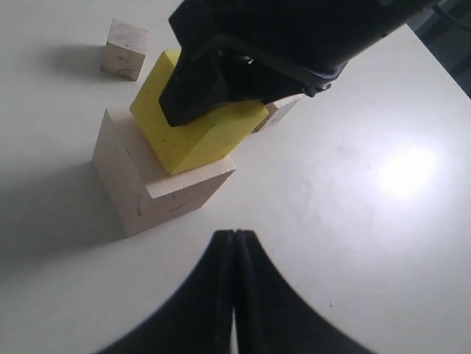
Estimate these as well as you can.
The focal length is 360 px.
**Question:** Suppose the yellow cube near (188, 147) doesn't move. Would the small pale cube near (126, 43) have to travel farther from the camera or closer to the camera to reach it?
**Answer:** closer

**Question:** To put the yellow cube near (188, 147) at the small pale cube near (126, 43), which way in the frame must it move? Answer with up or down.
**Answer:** up

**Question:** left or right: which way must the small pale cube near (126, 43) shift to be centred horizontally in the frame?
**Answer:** right

